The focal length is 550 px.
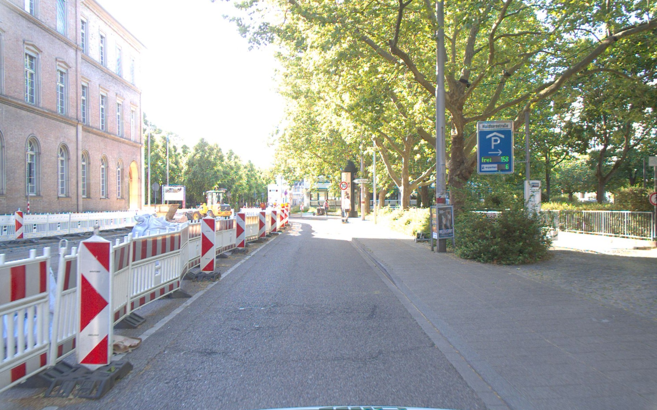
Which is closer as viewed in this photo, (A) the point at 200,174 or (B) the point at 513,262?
(B) the point at 513,262

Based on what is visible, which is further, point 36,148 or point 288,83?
point 288,83

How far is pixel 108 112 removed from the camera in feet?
123

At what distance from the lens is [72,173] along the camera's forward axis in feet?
102

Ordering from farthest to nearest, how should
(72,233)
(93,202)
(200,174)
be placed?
(200,174) > (93,202) > (72,233)

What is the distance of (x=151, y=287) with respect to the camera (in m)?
7.65

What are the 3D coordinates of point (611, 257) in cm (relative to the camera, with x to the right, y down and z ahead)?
(737, 140, 1466)

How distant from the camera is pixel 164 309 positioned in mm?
8169

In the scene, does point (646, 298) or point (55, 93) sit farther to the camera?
point (55, 93)

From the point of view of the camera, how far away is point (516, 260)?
1305 centimetres

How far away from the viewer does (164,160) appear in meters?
70.4

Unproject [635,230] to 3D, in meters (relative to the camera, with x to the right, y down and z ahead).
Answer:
(10.72, 0.96, 19.65)

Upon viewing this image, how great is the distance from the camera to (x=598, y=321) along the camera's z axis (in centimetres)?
686

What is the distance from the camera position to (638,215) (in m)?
20.5

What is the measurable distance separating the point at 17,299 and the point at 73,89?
30575mm

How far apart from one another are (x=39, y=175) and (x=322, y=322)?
82.4 ft

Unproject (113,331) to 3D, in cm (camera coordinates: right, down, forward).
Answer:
(-189, 106, 473)

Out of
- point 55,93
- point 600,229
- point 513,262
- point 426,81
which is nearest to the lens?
point 513,262

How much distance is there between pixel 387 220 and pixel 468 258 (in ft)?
57.8

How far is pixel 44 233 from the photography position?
2364cm

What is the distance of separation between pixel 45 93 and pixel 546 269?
2609 cm

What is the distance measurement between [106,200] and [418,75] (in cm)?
2725

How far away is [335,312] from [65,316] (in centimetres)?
401
